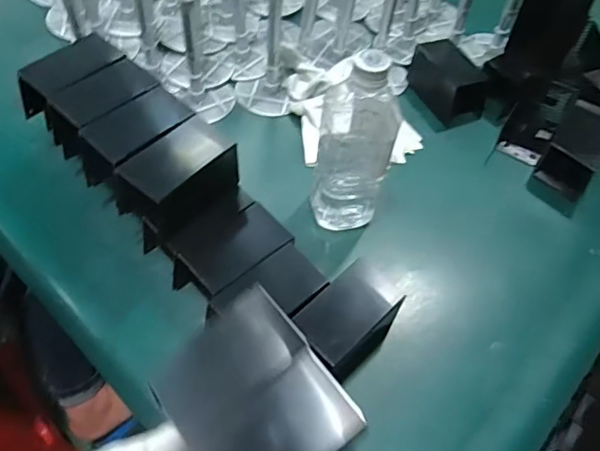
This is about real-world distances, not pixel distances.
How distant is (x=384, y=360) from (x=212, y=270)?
177mm

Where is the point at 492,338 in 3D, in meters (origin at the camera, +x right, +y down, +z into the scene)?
(0.181, 0.106, 0.474)

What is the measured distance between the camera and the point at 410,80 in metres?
0.697

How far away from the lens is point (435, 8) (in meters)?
0.789

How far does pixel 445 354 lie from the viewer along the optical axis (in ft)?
1.532

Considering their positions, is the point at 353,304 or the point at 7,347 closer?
the point at 353,304

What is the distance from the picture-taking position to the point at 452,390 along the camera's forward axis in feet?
1.466

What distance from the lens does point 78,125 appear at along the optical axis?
45.8 cm

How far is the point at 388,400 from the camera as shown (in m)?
0.444

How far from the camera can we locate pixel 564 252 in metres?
0.537

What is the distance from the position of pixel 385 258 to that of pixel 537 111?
348mm

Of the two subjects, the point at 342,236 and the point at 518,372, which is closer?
the point at 518,372

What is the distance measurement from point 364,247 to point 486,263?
0.129 m

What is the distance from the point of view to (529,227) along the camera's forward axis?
0.558m

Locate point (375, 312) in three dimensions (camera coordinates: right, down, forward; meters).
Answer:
(0.064, 0.074, 0.433)

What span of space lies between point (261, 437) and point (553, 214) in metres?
0.401

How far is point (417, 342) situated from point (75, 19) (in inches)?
21.11

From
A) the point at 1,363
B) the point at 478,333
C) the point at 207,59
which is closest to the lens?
the point at 478,333

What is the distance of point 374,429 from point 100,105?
0.383m

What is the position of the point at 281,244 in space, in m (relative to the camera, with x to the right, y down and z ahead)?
(-0.018, 0.018, 0.466)

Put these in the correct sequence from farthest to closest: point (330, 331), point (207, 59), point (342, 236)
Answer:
point (207, 59)
point (342, 236)
point (330, 331)

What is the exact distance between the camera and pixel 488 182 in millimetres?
605
